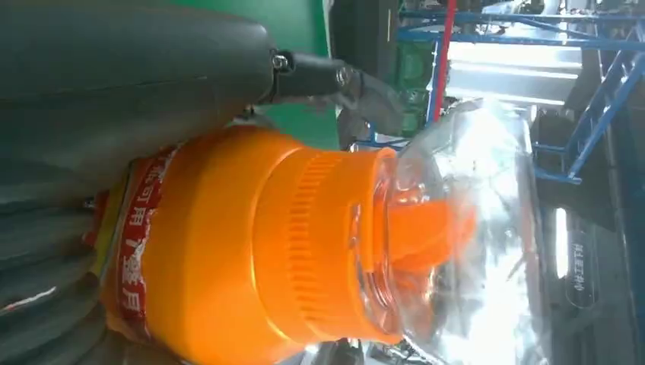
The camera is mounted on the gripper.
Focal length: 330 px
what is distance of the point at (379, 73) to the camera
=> About 30 inches from the camera.
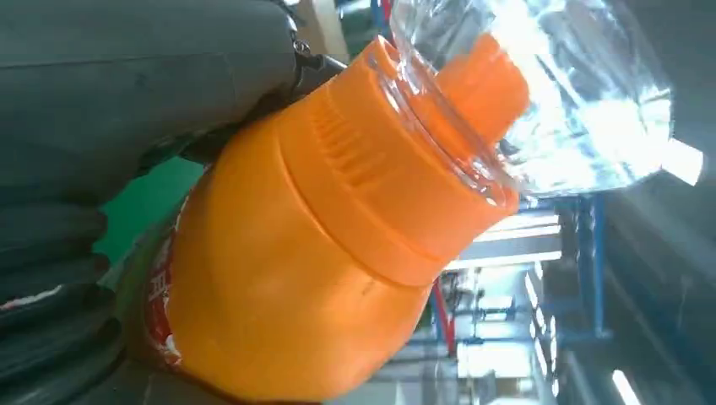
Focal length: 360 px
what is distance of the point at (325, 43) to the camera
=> About 34 inches from the camera.
